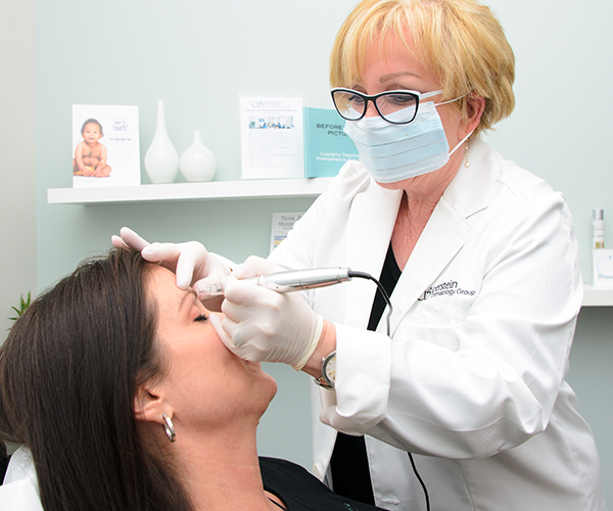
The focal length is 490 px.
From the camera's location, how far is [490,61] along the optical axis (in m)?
1.13

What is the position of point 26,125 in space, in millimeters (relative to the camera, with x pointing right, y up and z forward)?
(-1215, 564, 2121)

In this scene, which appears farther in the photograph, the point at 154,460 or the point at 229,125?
the point at 229,125

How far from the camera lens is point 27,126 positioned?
2127 millimetres

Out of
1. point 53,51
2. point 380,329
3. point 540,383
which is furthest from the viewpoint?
point 53,51

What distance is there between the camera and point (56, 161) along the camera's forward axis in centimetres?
220

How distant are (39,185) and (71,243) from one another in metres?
0.29

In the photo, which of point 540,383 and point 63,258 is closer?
point 540,383

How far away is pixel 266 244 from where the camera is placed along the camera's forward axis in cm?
228

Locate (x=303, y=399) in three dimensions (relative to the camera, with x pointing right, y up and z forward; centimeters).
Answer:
(-1, -68, 232)

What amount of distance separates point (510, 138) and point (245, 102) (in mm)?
1190

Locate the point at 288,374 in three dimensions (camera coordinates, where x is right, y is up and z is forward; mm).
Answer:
(-84, -559, 2301)

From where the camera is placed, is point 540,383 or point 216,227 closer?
point 540,383

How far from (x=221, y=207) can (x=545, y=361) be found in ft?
5.33

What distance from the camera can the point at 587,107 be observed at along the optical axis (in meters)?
2.15

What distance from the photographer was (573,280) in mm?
1021

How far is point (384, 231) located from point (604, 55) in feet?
5.14

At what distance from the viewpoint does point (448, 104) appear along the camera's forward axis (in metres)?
1.15

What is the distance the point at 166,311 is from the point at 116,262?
16 centimetres

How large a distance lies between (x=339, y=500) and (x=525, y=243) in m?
0.79

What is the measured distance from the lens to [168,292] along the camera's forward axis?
1.01 meters

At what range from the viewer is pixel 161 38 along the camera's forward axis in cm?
217

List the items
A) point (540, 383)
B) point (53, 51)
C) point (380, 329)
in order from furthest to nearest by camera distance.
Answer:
1. point (53, 51)
2. point (380, 329)
3. point (540, 383)
